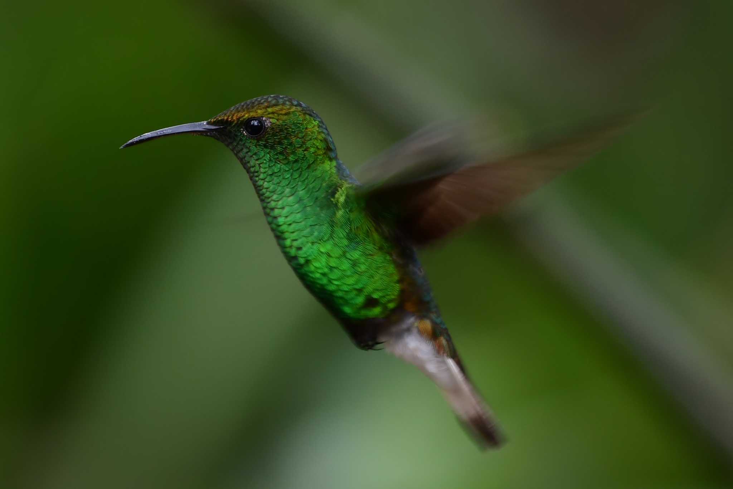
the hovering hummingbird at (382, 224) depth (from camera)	201 millimetres
